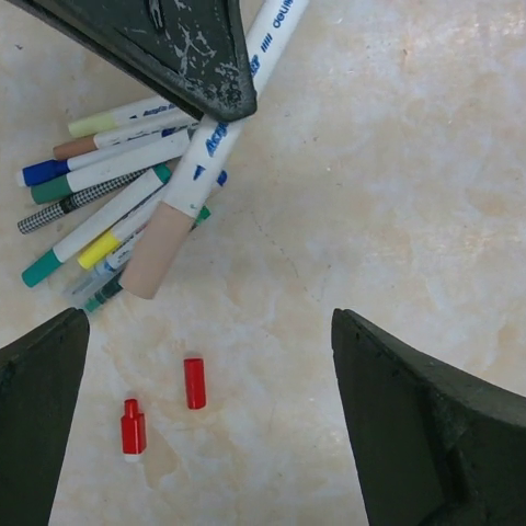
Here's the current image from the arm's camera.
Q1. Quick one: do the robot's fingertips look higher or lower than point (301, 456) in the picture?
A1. higher

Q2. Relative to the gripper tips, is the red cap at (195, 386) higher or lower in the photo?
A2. lower

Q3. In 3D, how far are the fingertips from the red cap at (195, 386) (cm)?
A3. approx. 15.9 cm

